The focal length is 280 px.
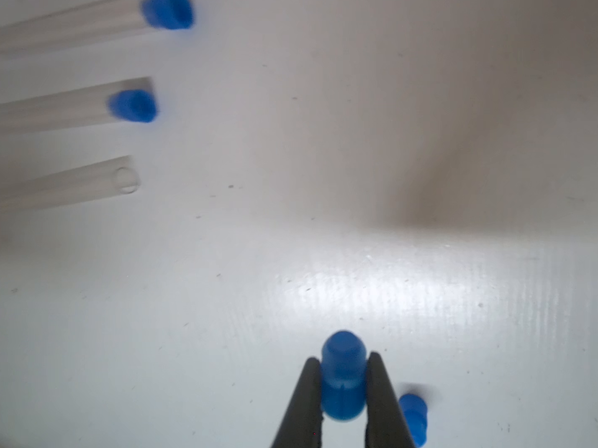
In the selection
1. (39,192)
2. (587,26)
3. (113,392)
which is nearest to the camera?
(587,26)

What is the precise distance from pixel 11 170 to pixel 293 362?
0.223m

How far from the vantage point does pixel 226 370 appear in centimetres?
19.6

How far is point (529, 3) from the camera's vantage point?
94 mm

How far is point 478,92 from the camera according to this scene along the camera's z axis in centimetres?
10.7

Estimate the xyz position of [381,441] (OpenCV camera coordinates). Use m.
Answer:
(0.019, 0.045, 0.062)

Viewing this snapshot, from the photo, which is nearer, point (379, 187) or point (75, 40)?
point (379, 187)

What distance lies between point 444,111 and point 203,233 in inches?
5.57

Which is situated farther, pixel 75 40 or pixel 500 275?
pixel 75 40

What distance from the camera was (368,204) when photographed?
135 millimetres

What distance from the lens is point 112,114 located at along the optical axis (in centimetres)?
17.4

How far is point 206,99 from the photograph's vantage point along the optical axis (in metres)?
0.151

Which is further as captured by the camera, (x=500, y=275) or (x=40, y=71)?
(x=40, y=71)

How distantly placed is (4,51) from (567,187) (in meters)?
0.311

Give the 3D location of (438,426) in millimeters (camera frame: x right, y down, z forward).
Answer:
(79, 105, 152)

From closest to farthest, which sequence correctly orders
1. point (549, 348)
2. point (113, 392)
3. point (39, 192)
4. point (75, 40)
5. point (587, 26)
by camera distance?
point (587, 26)
point (549, 348)
point (75, 40)
point (39, 192)
point (113, 392)

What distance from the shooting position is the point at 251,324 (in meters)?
0.179

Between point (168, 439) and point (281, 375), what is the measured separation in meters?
0.120

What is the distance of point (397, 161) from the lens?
0.411 ft

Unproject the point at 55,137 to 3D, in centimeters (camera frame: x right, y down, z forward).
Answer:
(-14.9, -5.1, 19.5)

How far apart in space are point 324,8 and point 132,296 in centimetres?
20.0

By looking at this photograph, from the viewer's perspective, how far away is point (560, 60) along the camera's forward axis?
94mm

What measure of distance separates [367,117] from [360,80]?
0.015 meters
